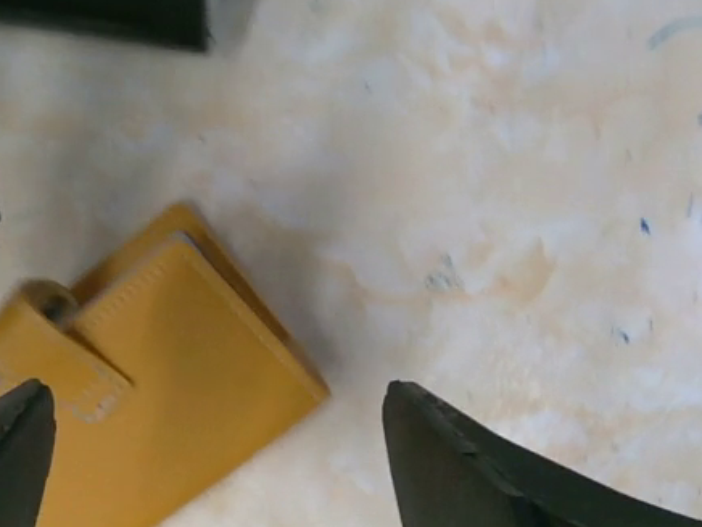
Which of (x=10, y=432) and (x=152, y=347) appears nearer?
(x=10, y=432)

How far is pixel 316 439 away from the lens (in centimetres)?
23.1

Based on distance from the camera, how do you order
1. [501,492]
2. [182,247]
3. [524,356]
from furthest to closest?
[524,356] > [182,247] > [501,492]

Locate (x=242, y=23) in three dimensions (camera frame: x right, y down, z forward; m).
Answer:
(-0.036, -0.077, 0.225)

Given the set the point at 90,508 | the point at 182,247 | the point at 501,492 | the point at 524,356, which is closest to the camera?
the point at 501,492

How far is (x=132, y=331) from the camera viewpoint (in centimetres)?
19.2

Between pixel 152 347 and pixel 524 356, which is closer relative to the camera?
pixel 152 347

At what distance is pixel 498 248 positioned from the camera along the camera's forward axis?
9.03 inches

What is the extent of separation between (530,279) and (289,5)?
0.379ft

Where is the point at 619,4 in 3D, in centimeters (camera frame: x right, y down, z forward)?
(7.9, -7.7, 22.7)

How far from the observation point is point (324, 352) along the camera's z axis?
9.06 inches

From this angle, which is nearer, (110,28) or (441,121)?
(110,28)

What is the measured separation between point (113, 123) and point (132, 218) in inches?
1.27

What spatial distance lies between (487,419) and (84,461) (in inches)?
5.06

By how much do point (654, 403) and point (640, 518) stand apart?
165mm

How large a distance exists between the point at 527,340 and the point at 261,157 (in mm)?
103

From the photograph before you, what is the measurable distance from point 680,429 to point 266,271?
13.9 cm

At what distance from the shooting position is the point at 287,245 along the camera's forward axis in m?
0.228

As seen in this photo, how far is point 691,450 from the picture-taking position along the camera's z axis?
0.763ft

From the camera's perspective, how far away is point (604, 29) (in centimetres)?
22.7

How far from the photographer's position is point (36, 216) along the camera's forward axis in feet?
0.743

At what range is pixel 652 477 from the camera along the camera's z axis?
23.3 centimetres

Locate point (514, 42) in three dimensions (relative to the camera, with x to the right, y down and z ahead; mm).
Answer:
(49, -67, 227)
